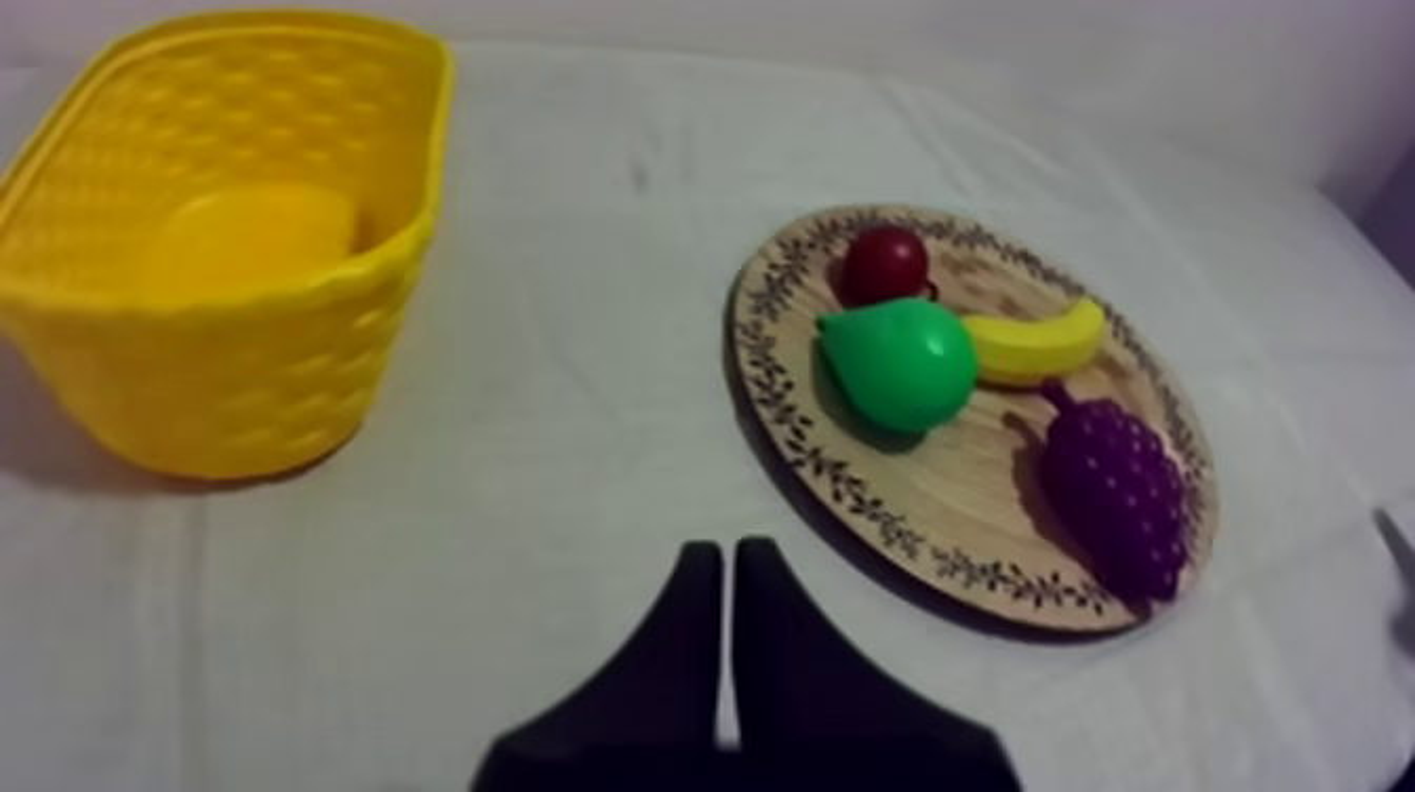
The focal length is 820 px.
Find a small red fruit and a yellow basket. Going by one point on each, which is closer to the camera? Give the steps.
Small red fruit: pixel (885, 264), depth ~ 45.6 cm
Yellow basket: pixel (232, 213), depth ~ 39.5 cm
Compare the depths: 39.5 < 45.6
Closer: yellow basket
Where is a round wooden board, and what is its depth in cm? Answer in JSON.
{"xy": [992, 569], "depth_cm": 36.0}
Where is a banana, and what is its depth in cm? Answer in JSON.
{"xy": [1039, 338], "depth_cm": 44.7}
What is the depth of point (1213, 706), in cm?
34.5
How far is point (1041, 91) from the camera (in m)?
0.79
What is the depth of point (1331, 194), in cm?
106.2
